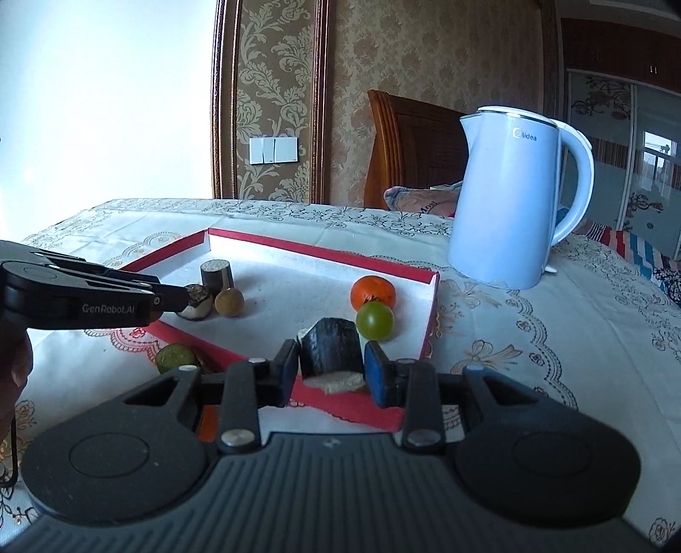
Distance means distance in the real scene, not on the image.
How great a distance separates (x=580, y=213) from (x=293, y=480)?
1.588 feet

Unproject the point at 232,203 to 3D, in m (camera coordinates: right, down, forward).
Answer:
(-0.225, -0.151, 0.698)

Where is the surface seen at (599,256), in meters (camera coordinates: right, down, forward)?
(0.587, -0.028, 0.505)

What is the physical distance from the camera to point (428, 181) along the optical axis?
1.363 m

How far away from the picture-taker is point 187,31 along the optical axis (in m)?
0.728

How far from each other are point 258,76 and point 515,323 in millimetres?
1016

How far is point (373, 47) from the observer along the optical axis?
3.642 ft

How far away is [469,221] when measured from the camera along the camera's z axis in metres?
0.395

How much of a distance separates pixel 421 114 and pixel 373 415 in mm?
1419

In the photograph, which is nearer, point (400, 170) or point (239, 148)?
point (239, 148)

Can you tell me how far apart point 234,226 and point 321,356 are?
45.7 cm

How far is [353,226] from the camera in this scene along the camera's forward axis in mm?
566

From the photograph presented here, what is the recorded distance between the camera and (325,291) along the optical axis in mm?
346

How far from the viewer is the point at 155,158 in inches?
34.41

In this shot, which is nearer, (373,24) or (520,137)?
(520,137)

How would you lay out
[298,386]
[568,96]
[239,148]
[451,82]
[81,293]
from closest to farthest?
[81,293], [298,386], [239,148], [451,82], [568,96]

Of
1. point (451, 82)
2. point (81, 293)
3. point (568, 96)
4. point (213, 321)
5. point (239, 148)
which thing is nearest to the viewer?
point (81, 293)

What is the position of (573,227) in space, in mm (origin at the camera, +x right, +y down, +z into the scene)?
(349, -59, 356)

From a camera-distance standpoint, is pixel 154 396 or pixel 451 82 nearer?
pixel 154 396

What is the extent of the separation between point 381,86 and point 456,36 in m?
0.692

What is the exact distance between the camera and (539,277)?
382mm

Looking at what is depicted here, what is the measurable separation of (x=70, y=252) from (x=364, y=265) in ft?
1.652

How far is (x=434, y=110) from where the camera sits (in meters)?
1.353
